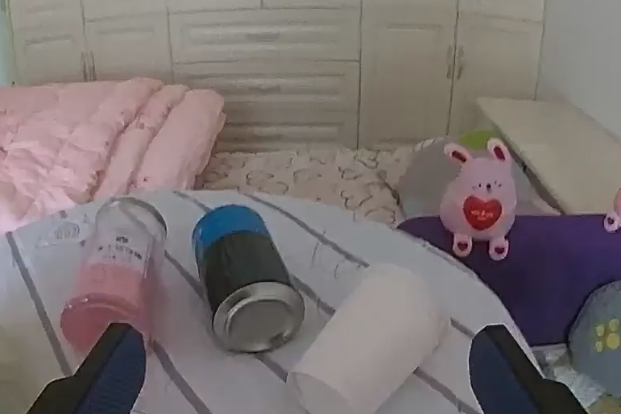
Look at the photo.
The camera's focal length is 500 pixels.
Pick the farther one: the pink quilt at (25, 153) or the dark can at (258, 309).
the pink quilt
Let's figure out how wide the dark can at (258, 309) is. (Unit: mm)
58 mm
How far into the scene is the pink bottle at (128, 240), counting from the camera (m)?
0.354 m
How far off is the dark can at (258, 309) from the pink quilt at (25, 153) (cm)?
100.4 cm
